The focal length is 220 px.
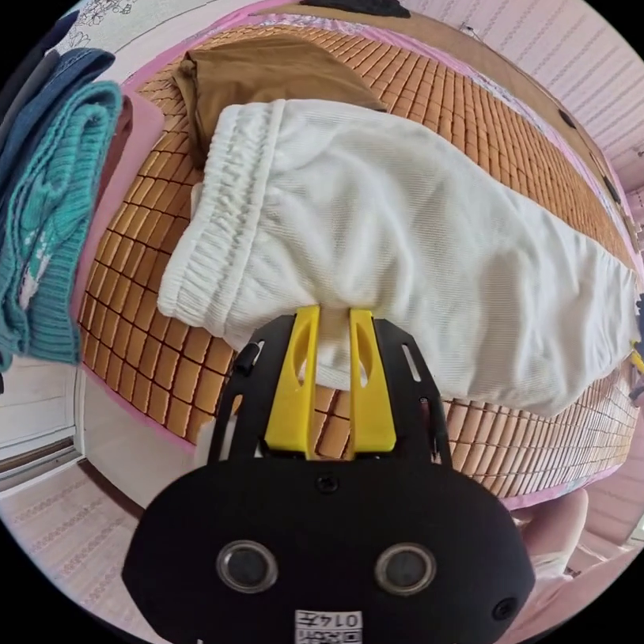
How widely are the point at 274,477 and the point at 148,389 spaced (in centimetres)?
21.3

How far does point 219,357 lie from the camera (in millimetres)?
188

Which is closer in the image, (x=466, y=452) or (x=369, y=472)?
(x=369, y=472)

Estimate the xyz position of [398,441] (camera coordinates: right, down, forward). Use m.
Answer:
(0.023, 0.037, 0.061)

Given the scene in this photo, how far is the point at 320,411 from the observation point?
0.624 ft

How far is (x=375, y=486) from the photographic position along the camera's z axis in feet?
0.15

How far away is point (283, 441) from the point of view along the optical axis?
0.06 metres

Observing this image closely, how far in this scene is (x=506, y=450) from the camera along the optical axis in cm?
20.1

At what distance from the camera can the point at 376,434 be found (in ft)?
0.21

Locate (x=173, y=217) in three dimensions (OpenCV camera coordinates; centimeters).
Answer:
(-16.3, -11.0, 19.4)

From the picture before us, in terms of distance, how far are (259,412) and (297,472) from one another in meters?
0.03

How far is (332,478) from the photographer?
0.162 feet

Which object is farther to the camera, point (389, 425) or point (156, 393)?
point (156, 393)

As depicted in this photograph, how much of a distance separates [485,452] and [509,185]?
0.40 meters

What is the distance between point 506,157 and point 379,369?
465 millimetres

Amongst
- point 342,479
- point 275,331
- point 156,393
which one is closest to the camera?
point 342,479

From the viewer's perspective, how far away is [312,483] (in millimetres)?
48

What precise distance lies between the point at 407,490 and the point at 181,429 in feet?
0.72

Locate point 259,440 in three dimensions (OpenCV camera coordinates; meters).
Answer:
(-0.020, 0.037, 0.064)

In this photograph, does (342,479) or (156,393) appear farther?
(156,393)

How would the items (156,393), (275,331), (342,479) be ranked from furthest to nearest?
1. (156,393)
2. (275,331)
3. (342,479)

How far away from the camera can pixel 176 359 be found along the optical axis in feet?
0.61

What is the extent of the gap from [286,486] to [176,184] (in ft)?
0.98
